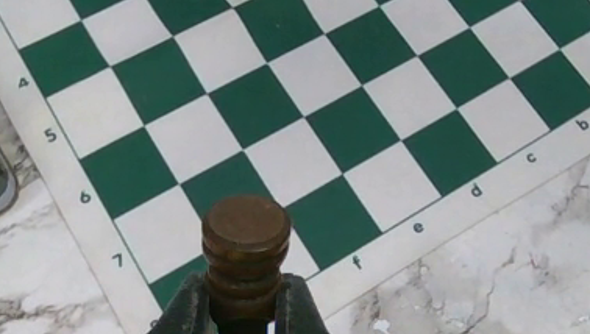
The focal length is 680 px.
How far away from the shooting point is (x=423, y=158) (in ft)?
1.16

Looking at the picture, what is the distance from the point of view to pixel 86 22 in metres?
0.37

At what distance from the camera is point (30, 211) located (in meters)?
0.33

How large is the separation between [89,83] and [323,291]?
16.3 centimetres

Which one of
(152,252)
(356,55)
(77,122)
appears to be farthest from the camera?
(356,55)

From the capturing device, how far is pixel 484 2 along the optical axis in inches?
15.54

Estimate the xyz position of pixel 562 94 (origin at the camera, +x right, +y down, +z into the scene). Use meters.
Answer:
(0.147, -0.039, 0.376)

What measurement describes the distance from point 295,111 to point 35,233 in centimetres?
14.5

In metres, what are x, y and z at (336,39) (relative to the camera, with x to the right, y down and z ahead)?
(0.022, -0.069, 0.377)

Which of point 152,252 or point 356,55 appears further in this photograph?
point 356,55

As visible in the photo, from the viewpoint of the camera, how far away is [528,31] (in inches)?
15.34

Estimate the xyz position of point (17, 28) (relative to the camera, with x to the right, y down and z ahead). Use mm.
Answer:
(-149, -74, 364)

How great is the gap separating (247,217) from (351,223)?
8.51 inches

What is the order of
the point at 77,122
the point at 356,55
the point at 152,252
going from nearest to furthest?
the point at 152,252 < the point at 77,122 < the point at 356,55

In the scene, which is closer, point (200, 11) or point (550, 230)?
point (550, 230)

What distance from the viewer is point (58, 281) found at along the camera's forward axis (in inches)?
12.43

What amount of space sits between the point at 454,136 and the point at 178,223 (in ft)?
0.50

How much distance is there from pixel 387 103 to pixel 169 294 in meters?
0.15

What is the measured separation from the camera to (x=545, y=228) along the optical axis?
1.137 ft

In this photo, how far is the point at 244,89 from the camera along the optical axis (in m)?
0.36

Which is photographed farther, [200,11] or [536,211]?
[200,11]

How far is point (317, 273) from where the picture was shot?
0.33 metres

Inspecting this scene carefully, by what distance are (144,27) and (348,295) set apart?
0.594 ft
